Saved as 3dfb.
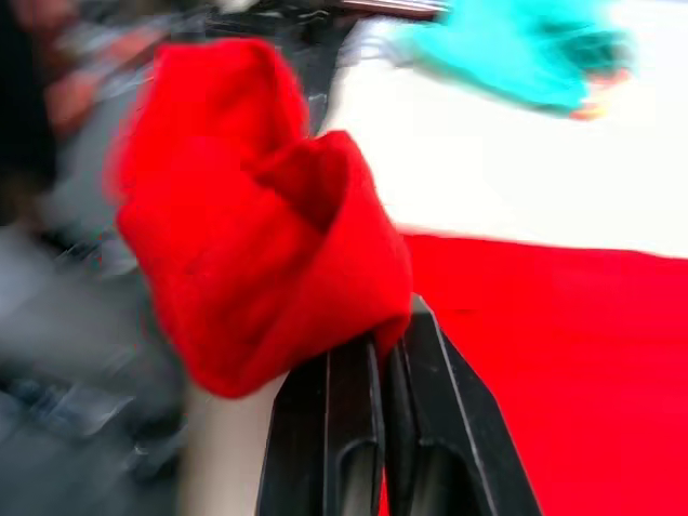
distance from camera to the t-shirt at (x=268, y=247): 80 mm
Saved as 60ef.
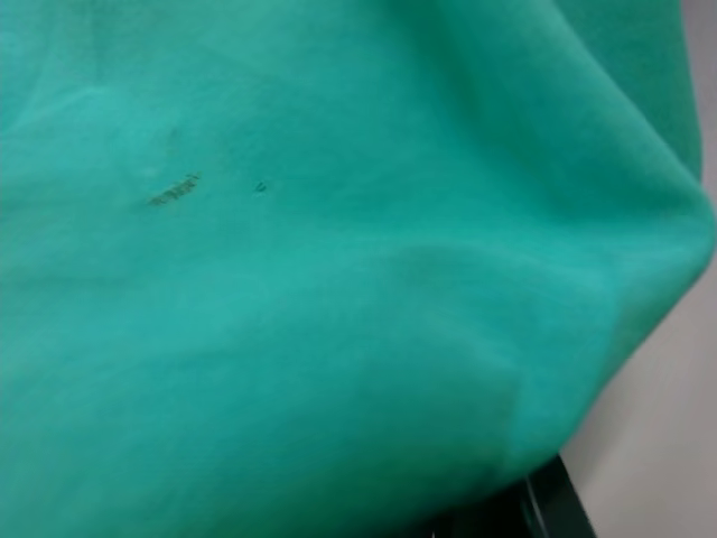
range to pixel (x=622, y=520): 95 mm
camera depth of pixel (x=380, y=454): 72 mm
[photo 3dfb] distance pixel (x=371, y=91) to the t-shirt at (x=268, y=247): 347 mm
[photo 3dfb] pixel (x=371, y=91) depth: 389 mm
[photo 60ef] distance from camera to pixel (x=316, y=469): 73 mm
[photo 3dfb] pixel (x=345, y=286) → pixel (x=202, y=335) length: 28 mm
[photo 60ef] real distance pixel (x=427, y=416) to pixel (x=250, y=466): 32 mm
